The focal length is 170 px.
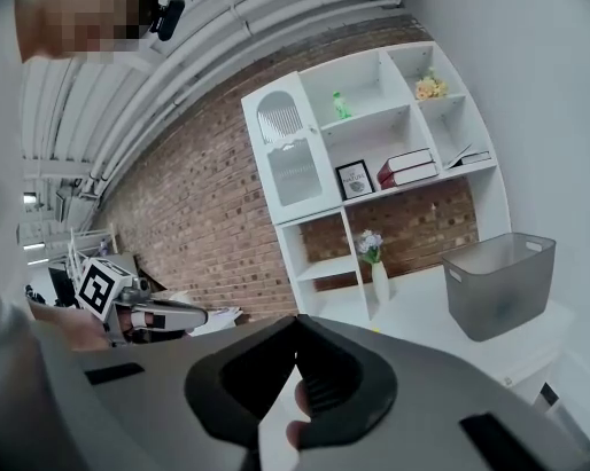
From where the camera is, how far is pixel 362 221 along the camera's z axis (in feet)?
3.001

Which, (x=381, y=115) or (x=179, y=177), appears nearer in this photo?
(x=381, y=115)

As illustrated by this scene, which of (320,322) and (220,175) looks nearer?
(320,322)

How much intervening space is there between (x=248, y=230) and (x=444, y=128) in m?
1.312

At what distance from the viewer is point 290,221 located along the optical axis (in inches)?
28.10

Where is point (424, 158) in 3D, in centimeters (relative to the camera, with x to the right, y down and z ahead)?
(46.2, -27.4, 50.5)

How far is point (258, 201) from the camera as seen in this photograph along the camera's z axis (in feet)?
3.595

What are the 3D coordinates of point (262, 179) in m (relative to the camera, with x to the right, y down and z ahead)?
(-0.141, -0.242, 0.719)

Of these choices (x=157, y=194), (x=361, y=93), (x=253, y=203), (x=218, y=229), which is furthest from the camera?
(x=157, y=194)

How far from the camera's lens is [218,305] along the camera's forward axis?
1329 millimetres

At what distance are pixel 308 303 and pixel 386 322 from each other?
362 millimetres

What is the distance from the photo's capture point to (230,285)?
125.9 cm

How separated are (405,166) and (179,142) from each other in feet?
5.632

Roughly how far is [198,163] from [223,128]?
34.2 centimetres

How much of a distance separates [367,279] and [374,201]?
1.445ft

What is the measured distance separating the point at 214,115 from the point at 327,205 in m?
1.236

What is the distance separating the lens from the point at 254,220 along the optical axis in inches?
44.22

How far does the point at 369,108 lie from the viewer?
758mm

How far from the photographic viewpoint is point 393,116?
59.7 centimetres

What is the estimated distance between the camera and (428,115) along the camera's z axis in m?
0.596

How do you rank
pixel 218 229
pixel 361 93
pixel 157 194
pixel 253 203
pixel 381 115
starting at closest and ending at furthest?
pixel 381 115 < pixel 361 93 < pixel 253 203 < pixel 218 229 < pixel 157 194

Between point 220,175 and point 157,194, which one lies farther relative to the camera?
point 157,194

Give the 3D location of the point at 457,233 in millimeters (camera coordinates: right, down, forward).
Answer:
(896, -9, 751)
